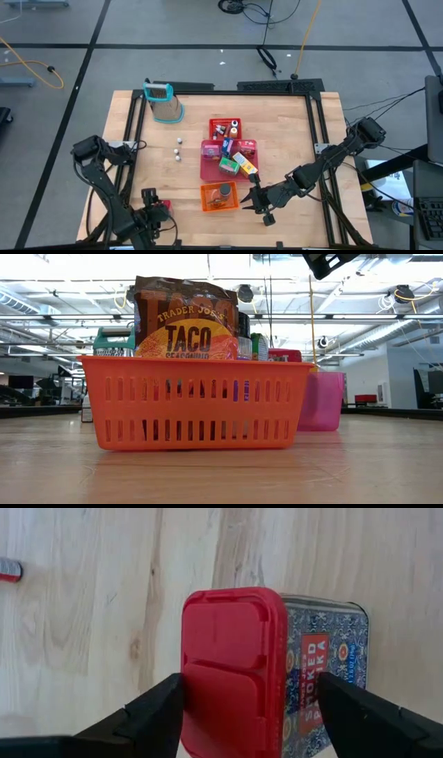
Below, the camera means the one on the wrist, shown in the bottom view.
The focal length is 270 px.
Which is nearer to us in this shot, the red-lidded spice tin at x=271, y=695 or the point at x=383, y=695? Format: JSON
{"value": "red-lidded spice tin at x=271, y=695"}
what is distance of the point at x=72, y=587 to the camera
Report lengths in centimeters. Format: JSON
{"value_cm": 19.7}
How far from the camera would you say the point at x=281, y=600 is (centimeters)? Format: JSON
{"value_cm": 8.2}
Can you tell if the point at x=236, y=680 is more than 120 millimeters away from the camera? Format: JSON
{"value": false}
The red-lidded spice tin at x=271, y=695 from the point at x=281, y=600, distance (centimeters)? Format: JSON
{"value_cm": 2.8}
